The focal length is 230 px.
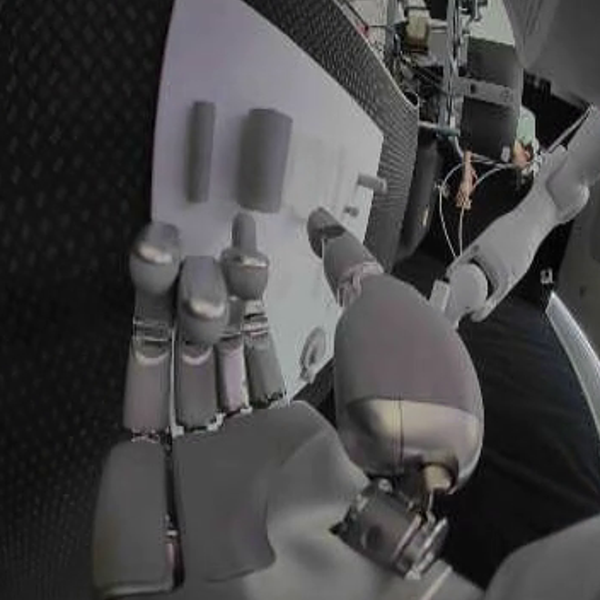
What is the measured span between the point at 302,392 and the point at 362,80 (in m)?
0.435

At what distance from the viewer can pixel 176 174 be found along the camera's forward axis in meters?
0.122

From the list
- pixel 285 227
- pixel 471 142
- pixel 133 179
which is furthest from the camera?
pixel 471 142

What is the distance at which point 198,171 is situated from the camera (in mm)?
127

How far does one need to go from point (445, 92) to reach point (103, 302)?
1.350 metres

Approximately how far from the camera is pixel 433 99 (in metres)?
1.161

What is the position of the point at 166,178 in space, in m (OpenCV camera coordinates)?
(-0.082, -0.059, 0.118)

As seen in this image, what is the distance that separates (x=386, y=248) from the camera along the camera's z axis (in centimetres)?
57.6

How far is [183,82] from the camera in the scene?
10.2 cm

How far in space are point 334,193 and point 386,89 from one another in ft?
0.748

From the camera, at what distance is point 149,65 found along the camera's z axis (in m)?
0.086

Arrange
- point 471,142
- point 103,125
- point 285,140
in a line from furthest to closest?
1. point 471,142
2. point 285,140
3. point 103,125

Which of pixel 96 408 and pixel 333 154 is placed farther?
pixel 333 154

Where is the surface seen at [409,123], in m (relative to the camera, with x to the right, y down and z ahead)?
(0.298, -0.367, 0.495)

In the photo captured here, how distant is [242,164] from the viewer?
0.527 ft

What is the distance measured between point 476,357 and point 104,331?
68.35 inches

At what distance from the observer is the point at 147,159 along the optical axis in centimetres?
10.8

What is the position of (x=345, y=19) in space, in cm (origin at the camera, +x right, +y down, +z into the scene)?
(5.8, -26.6, 18.8)

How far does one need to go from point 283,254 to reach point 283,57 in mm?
155

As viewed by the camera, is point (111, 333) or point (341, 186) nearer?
point (111, 333)

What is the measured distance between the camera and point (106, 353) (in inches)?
4.90

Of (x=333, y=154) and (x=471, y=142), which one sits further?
(x=471, y=142)

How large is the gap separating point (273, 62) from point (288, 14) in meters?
0.046
